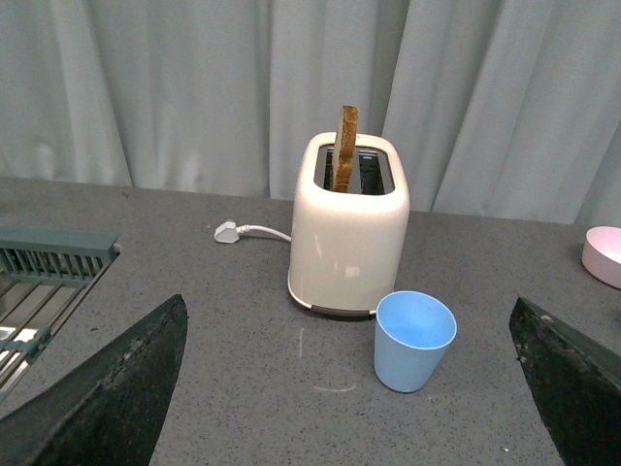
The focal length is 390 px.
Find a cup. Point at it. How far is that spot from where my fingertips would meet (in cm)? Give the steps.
Where the fingertips would meet: pixel (349, 309), depth ≈ 10.2 cm
Cup: pixel (414, 325), depth ≈ 42.7 cm
Forward = object depth − fingertip depth = 42.7 − 10.2 = 32.5 cm
Right of the fingertips ≈ 10.5 cm
Down from the fingertips ≈ 7.7 cm
Distance = √(forward² + right² + down²) = √(32.5² + 10.5² + 7.7²) = 35.0 cm
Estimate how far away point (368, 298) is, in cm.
46.4
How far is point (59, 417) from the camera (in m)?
0.060
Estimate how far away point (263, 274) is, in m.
0.554
